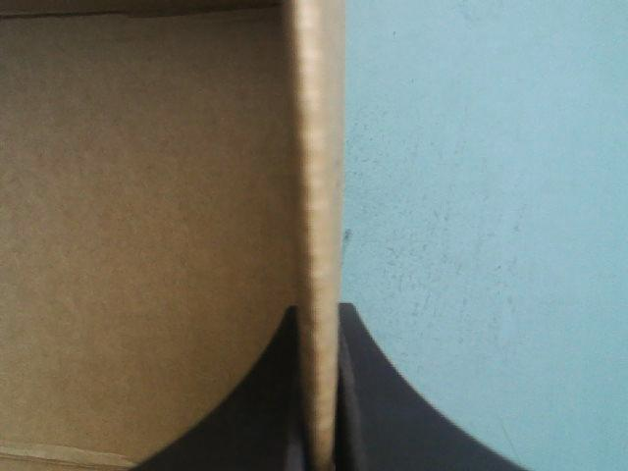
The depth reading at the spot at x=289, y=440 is 2.6 inches.
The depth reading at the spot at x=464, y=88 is 18.6 inches.
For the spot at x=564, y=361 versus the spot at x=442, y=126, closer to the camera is the spot at x=564, y=361.
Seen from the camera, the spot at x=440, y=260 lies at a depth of 16.5 inches.
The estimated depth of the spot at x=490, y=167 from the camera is 17.6 inches.
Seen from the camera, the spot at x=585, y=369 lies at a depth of 15.5 inches.
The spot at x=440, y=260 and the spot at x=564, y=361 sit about 4.9 inches from each other.
